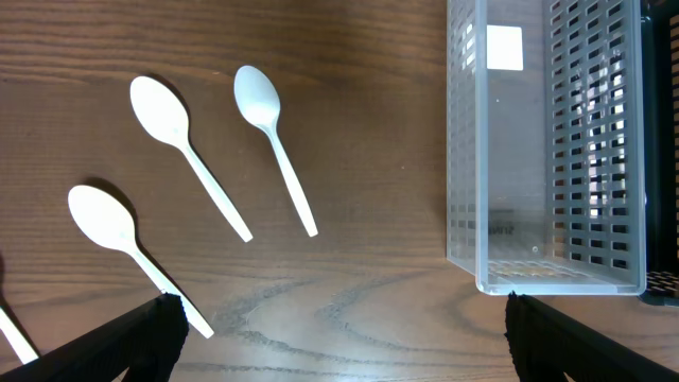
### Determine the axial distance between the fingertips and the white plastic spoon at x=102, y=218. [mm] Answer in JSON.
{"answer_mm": 178}

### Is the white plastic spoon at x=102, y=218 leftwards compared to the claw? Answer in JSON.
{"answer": true}

